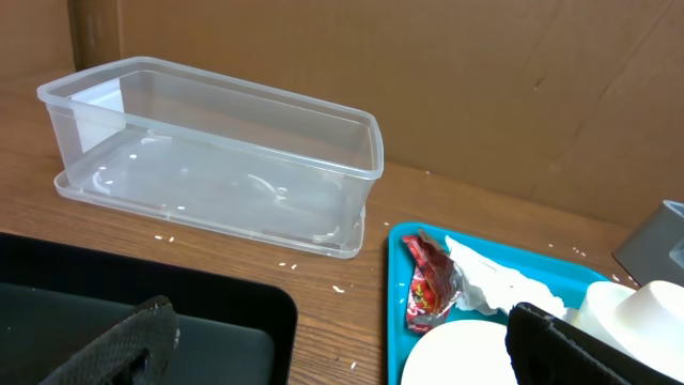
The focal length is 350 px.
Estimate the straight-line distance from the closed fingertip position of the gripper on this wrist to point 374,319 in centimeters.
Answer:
23.2

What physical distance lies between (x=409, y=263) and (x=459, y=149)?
0.982 ft

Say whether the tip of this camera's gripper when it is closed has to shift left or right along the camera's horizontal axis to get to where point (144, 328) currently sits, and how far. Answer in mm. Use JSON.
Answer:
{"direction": "left", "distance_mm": 46}

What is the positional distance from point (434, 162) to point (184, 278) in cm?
48.0

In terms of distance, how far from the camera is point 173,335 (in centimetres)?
9.5

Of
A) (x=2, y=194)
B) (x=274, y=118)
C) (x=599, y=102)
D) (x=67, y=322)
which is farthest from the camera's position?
(x=599, y=102)

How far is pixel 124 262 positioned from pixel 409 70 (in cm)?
47.2

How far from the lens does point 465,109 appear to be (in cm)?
57.0

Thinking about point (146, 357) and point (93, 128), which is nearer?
point (146, 357)

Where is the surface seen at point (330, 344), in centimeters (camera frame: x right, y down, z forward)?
(-1.0, 12.2, 27.8)

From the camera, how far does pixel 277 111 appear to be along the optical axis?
46.0cm

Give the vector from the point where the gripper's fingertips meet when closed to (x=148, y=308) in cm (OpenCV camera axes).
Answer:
(-4.6, -0.6, -1.2)

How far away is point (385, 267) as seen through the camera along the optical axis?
37.5 cm

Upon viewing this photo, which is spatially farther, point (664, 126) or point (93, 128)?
point (664, 126)

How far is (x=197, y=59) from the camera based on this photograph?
1.984 feet

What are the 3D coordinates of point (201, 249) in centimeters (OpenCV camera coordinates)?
(-13.6, 5.4, 33.1)

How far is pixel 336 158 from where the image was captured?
48.6 centimetres

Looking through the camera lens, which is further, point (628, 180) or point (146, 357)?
point (628, 180)

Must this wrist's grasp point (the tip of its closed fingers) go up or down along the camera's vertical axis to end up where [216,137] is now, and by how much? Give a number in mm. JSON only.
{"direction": "up", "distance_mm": 83}

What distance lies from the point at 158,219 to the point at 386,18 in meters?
0.421

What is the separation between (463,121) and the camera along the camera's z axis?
0.580 m

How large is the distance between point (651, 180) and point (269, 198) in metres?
0.649

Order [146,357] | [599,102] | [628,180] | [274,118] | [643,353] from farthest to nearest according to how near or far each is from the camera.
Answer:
[628,180]
[599,102]
[274,118]
[643,353]
[146,357]

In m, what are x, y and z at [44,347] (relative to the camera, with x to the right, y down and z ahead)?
(-0.196, 0.101, 0.225)

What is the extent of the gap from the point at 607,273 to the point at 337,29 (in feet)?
1.735

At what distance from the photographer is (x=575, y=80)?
0.525 m

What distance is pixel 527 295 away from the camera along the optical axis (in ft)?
1.113
